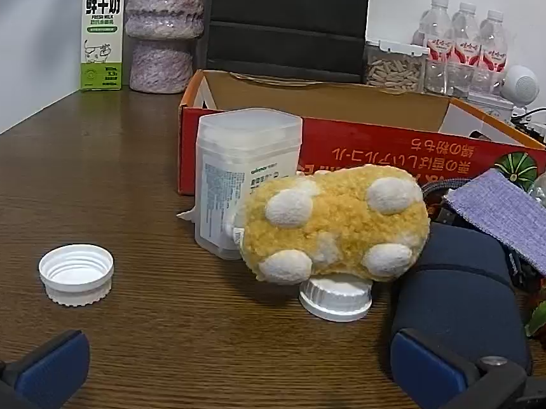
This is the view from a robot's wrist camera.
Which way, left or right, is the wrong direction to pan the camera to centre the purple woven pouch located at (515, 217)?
left

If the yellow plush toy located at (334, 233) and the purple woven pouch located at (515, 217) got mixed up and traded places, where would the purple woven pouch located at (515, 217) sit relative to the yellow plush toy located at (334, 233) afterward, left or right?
left

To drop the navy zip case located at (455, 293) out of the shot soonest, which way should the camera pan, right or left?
left

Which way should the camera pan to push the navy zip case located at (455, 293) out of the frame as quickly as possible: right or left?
left

